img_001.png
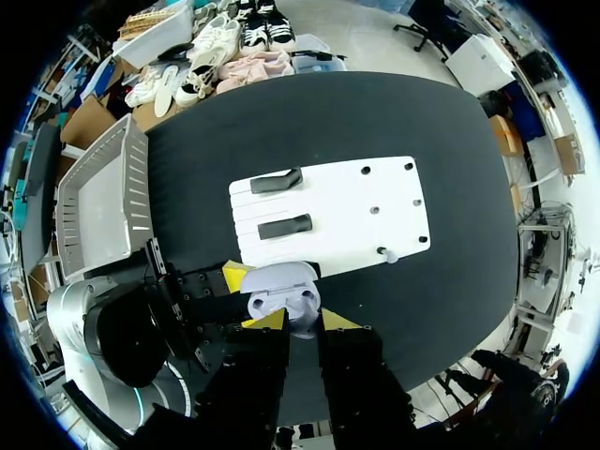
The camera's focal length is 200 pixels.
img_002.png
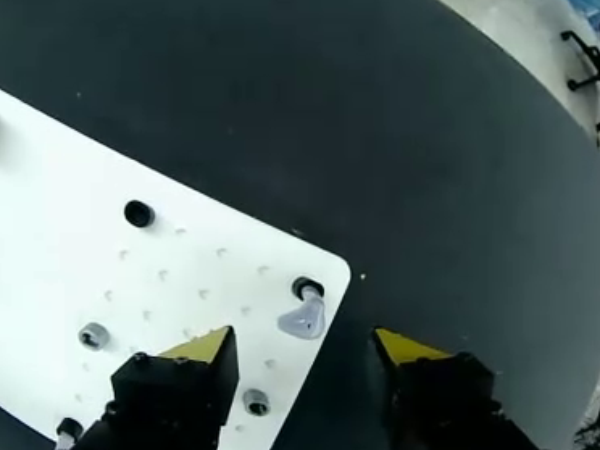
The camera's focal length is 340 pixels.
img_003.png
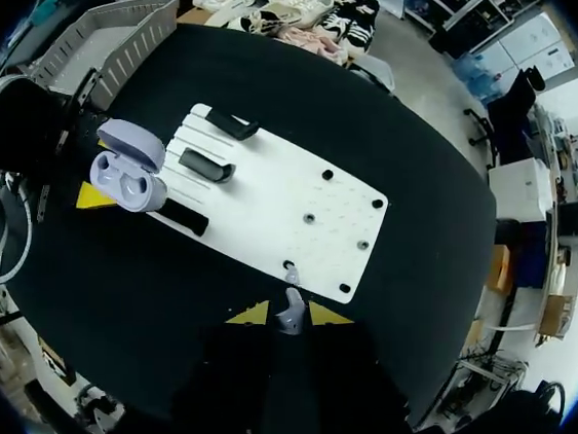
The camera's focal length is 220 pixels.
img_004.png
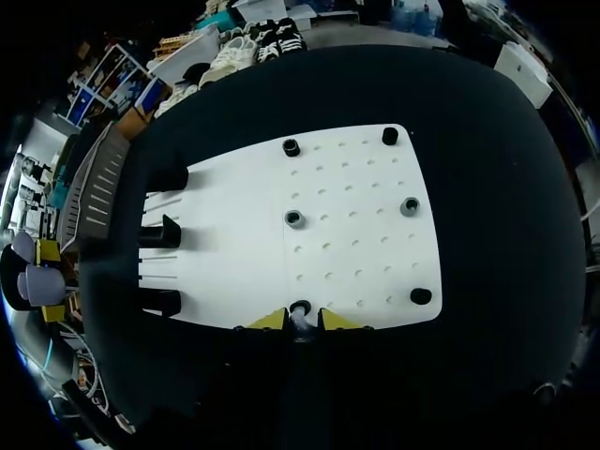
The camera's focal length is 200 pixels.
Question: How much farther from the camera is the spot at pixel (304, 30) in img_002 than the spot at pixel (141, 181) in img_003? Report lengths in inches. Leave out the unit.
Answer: 2.9

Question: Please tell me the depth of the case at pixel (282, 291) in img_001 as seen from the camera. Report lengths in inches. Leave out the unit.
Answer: 4.8

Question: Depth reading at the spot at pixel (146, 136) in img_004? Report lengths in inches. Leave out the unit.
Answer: 9.9

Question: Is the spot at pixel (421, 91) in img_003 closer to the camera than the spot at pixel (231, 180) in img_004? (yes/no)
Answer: No.

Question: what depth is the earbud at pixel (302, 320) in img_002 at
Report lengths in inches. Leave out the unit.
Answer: 4.9

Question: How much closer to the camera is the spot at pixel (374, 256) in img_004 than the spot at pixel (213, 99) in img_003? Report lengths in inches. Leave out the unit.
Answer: 5.3

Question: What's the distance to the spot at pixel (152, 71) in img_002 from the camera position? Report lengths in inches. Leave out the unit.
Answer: 5.8

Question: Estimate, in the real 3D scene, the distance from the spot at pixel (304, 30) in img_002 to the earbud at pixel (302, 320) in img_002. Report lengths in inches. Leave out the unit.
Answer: 5.9

